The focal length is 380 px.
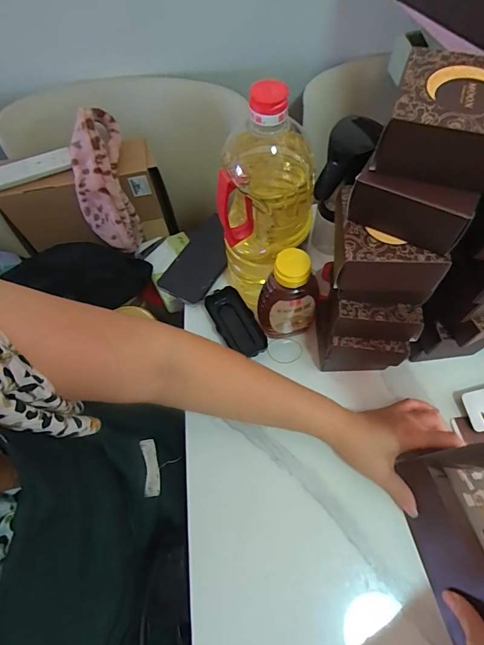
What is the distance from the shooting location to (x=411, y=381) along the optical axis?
1.707 feet

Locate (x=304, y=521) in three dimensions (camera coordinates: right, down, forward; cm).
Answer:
(7.1, 22.9, 43.9)

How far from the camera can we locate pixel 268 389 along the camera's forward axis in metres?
0.418

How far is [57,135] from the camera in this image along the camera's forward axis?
0.730 meters

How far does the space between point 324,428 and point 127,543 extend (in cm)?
25.0

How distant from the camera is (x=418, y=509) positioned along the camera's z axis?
0.422 metres

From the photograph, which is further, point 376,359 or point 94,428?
point 376,359

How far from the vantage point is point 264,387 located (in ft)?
1.365

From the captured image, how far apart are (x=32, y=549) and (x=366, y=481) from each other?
344 mm

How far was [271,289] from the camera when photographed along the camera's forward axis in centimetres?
44.9

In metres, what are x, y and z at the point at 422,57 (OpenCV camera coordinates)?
(0.133, -0.195, 0.282)

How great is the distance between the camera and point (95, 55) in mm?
596

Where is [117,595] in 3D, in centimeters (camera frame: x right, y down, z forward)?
(-12.8, 28.1, 39.5)

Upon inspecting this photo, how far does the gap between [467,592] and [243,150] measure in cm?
50.5

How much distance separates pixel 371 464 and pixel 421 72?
0.374 metres

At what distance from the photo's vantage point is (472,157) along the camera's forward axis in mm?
262

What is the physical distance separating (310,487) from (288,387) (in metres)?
0.129

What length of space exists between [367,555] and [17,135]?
89.1cm

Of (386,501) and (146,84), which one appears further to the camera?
(146,84)

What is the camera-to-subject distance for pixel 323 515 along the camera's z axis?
44.1 centimetres

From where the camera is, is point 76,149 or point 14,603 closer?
point 14,603

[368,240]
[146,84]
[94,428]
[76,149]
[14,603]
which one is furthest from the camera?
[146,84]

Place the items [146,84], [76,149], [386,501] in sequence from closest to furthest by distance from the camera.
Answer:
[386,501]
[76,149]
[146,84]
